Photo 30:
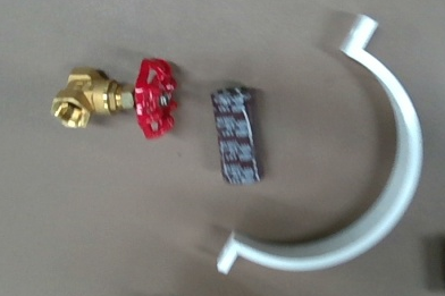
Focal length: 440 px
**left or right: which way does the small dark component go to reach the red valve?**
left

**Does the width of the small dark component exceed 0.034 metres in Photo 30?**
no

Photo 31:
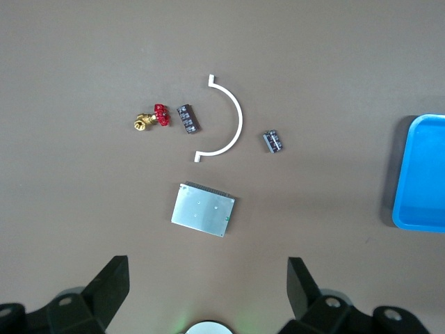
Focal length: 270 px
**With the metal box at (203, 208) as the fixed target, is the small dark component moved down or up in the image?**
down

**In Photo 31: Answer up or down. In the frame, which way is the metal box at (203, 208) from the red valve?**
down

